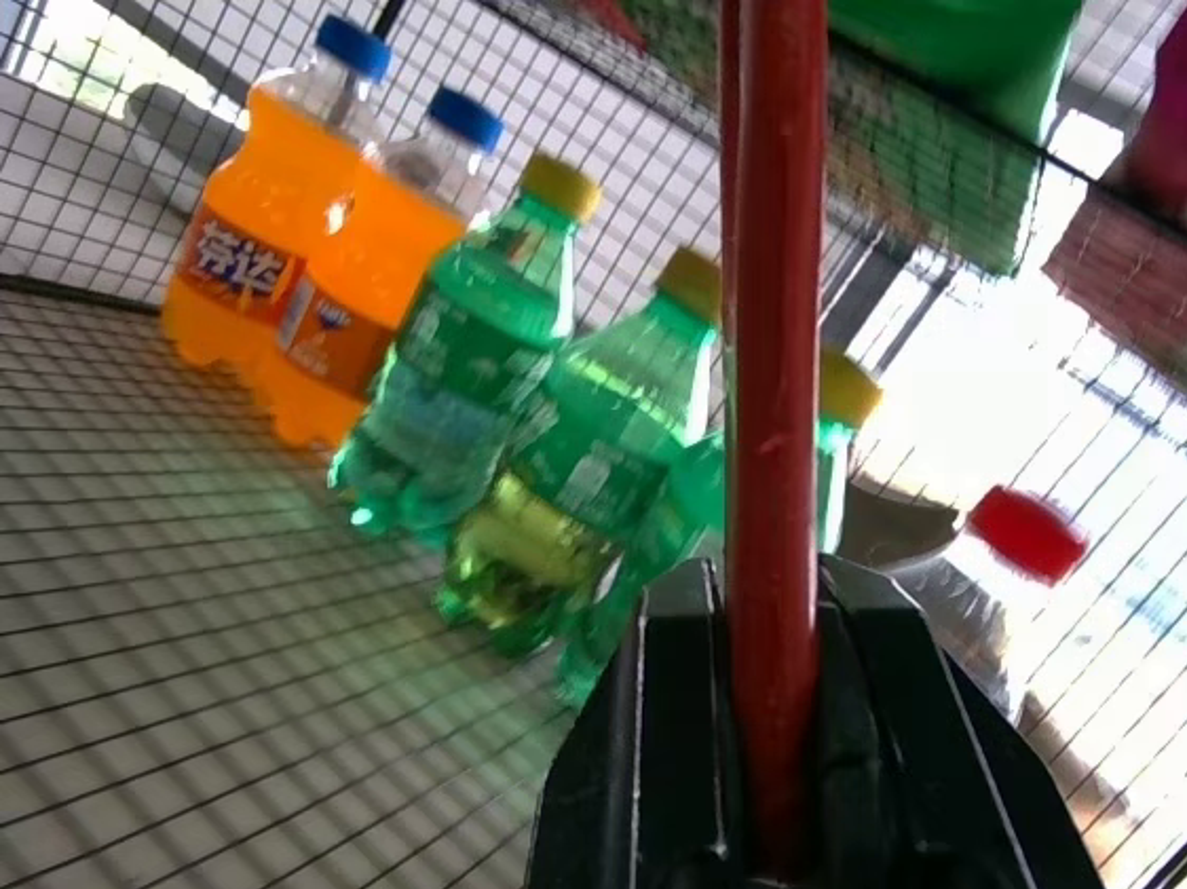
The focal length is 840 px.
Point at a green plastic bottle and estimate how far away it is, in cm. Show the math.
Location: (486, 326)
Edge pixels: (385, 530), (568, 165)
Apparent size = √((568 − 385)² + (530 − 165)²) = 408 px
Actual size ≈ 15.6 cm
Distance = focal length × actual size ÷ apparent size = 840 × 15.6 ÷ 408 = 32.1 cm
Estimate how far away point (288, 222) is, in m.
0.343
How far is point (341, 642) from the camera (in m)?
0.258
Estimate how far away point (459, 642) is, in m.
0.295
